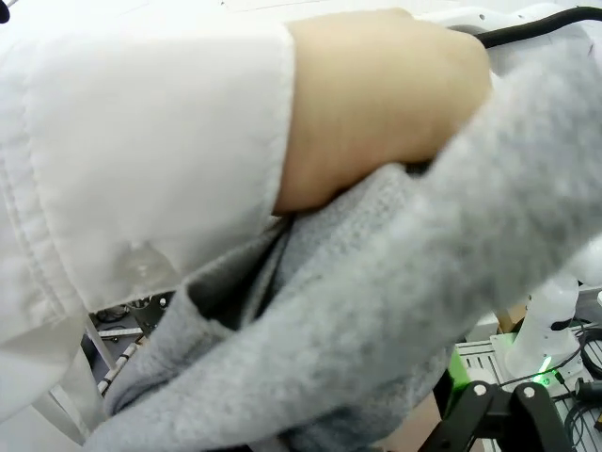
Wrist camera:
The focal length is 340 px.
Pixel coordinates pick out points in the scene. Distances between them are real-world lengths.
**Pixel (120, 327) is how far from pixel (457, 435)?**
About 241.6cm

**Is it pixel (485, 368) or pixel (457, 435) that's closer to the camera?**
Pixel (457, 435)

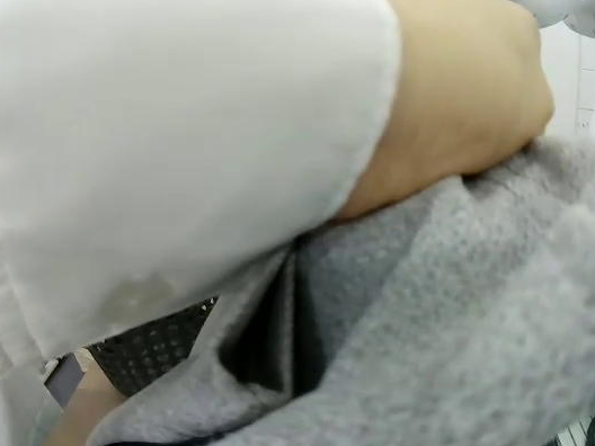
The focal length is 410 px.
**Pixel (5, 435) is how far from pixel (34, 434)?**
About 5.5cm

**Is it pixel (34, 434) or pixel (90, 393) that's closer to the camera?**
Pixel (34, 434)

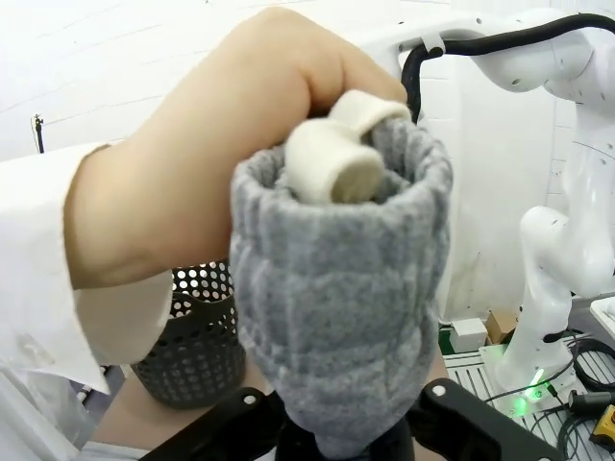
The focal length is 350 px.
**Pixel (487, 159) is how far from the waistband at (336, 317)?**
About 164.5cm

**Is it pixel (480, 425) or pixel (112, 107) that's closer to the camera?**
Pixel (480, 425)

